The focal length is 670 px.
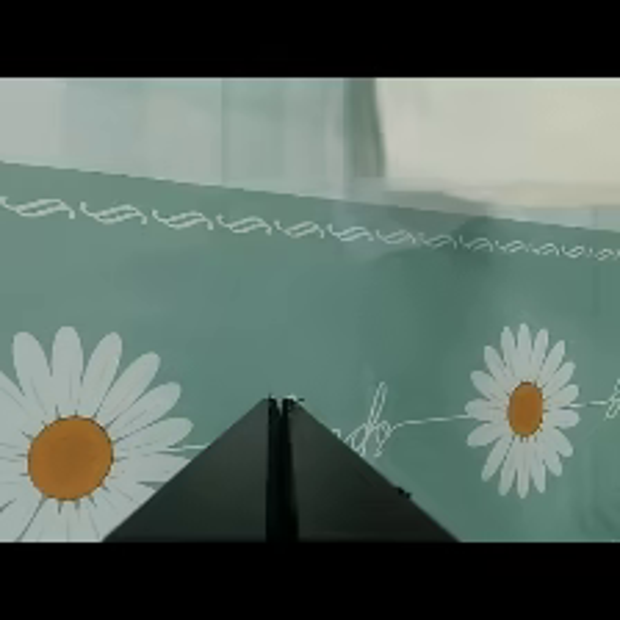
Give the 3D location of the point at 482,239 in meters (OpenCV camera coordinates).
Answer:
(0.129, -0.054, 0.442)

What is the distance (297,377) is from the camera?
1.202 ft

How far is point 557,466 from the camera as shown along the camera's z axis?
1.602 feet

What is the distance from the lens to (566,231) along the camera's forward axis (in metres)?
0.488

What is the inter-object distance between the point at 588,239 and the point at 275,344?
28.4cm

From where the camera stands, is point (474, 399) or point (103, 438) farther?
point (474, 399)

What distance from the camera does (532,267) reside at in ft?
1.540

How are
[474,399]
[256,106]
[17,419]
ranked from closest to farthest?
[17,419], [256,106], [474,399]

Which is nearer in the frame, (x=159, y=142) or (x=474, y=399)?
(x=159, y=142)

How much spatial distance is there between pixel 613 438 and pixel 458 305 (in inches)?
7.93

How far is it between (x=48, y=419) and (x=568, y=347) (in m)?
0.372

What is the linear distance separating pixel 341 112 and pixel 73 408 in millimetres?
218

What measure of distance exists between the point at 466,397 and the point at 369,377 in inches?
3.26

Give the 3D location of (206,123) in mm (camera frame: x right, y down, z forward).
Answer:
(-42, -100, 335)

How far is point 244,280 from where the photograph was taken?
0.348 m

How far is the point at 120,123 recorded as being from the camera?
311 millimetres

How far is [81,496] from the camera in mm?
303

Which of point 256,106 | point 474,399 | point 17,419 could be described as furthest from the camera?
point 474,399

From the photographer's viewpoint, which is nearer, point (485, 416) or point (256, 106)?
point (256, 106)

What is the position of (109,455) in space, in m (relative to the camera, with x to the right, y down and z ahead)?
(-0.084, 0.063, 0.310)

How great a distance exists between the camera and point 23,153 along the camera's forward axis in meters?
0.289

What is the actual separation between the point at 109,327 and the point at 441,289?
21.4cm

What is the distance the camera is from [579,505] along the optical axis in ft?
1.648
